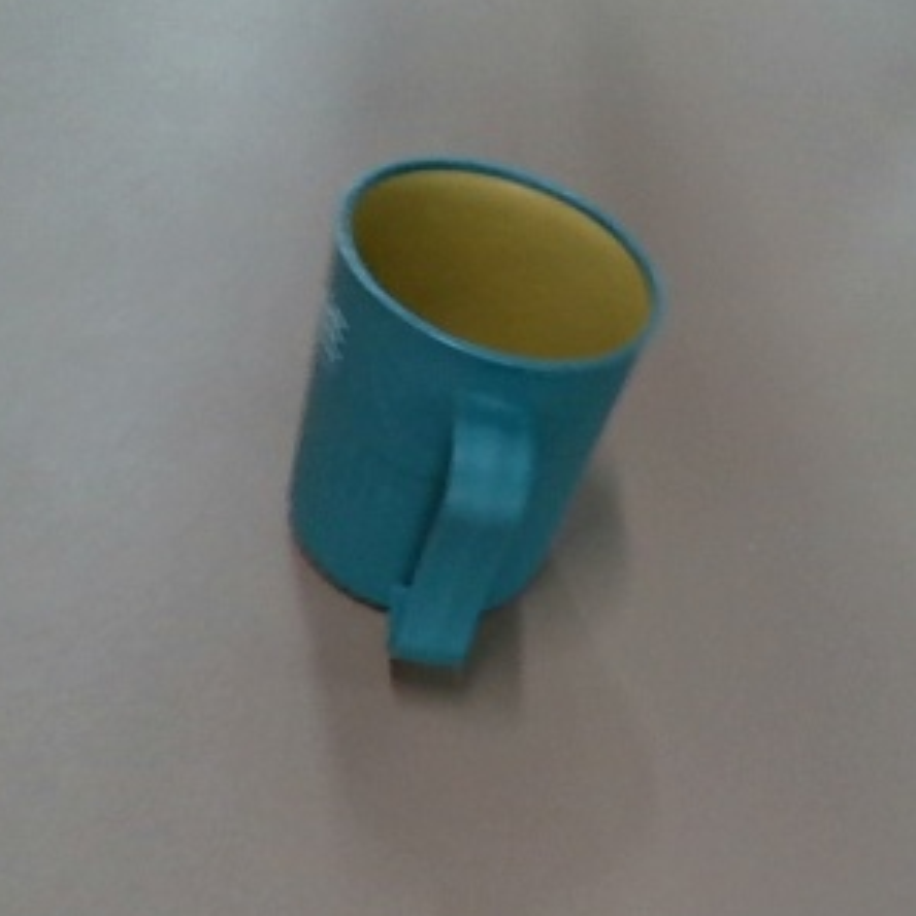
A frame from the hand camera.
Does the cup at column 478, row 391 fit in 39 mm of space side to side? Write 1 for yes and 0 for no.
0
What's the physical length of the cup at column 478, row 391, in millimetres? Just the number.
118
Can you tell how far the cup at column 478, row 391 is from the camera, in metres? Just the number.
0.267
